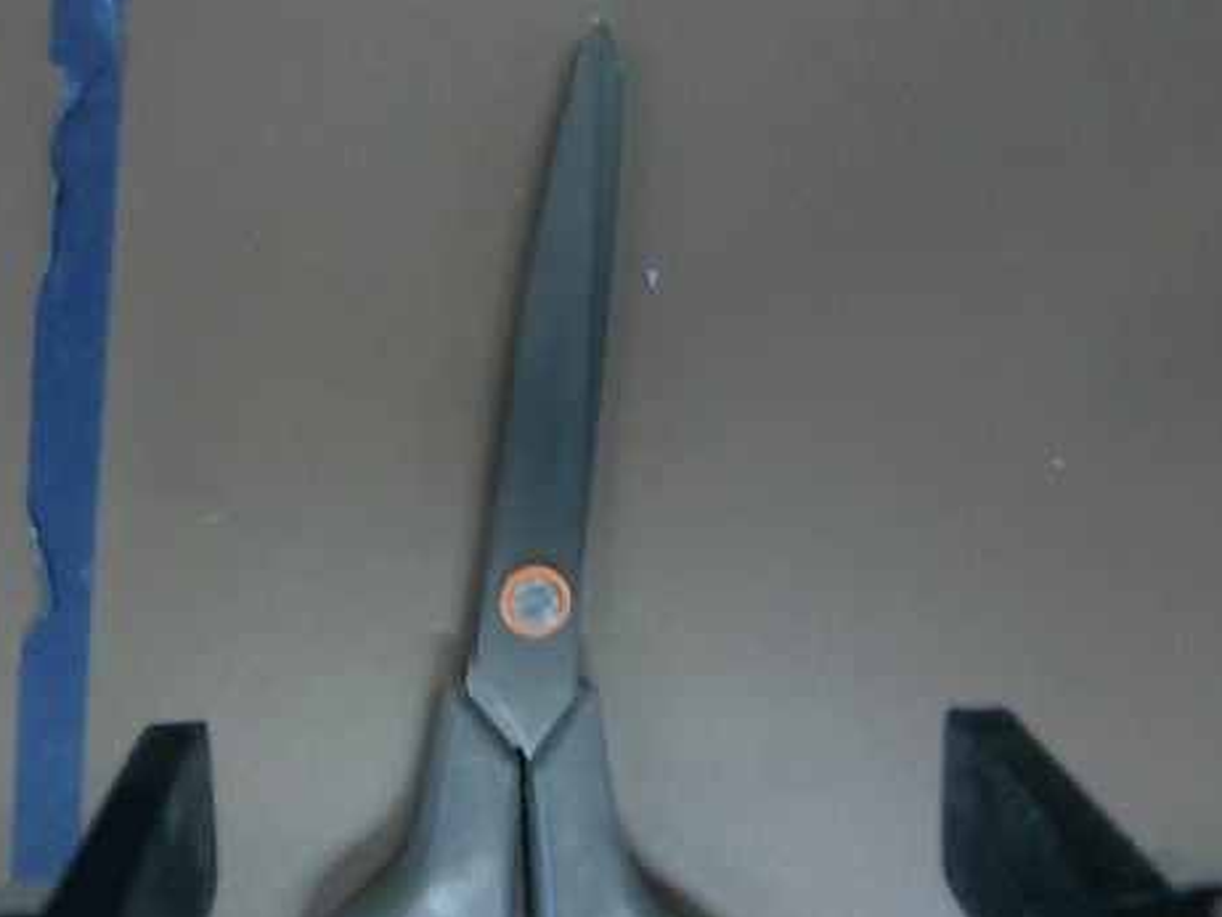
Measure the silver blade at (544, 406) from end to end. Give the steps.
Actual size ~ 9.7 cm
Edge pixels: (517, 745), (572, 77)
Size in the image = sqrt((572 - 517)**2 + (745 - 77)**2) = 670 px
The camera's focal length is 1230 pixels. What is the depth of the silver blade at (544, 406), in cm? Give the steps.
Depth = focal length * actual size / size in the image = 1230 * 9.7 / 670 = 17.8 cm
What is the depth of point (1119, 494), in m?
0.193
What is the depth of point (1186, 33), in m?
0.180
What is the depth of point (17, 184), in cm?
16.7
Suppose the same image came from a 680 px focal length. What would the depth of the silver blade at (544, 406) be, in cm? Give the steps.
Depth = focal length * actual size / size in the image = 680 * 9.7 / 670 = 9.8 cm
